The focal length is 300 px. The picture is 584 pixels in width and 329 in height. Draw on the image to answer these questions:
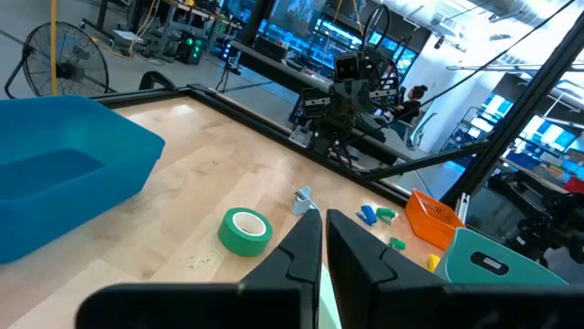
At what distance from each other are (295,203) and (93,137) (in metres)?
0.293

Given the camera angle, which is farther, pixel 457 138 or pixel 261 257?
pixel 457 138

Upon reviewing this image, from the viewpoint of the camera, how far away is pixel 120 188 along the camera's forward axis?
1.000 feet

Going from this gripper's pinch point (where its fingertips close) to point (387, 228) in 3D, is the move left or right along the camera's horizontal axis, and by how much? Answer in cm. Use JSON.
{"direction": "right", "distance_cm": 17.5}

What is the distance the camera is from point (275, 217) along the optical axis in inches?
16.92

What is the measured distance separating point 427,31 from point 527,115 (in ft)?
13.227

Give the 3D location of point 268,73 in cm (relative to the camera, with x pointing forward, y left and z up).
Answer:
(109.2, 9.5, 34.8)

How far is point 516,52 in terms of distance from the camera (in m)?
3.649

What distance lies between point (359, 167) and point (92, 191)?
0.671 meters

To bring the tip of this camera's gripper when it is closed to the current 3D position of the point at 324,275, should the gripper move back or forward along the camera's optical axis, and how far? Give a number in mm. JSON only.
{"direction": "forward", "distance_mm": 173}

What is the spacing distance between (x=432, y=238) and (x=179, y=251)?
0.527 m

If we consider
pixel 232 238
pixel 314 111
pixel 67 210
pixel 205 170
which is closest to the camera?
pixel 67 210

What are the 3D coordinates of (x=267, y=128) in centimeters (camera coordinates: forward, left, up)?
(74.6, 6.7, 9.9)

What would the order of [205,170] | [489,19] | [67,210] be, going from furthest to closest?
[489,19] → [205,170] → [67,210]

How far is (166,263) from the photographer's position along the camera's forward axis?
278 millimetres

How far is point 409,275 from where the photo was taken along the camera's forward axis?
0.198ft

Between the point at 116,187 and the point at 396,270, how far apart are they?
30.7 centimetres

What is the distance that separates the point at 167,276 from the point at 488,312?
28.1cm

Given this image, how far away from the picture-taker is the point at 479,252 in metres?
0.413

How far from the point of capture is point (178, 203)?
1.188 feet

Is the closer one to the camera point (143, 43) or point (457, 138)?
point (143, 43)

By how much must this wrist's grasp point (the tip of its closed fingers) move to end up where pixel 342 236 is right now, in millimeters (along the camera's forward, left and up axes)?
(-27, -3, 0)

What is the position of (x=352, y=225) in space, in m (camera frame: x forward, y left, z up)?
(0.090, -0.018, -0.017)

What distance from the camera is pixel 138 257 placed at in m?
0.270

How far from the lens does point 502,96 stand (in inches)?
156.88

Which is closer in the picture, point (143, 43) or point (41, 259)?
point (41, 259)

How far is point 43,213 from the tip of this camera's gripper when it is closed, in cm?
22.6
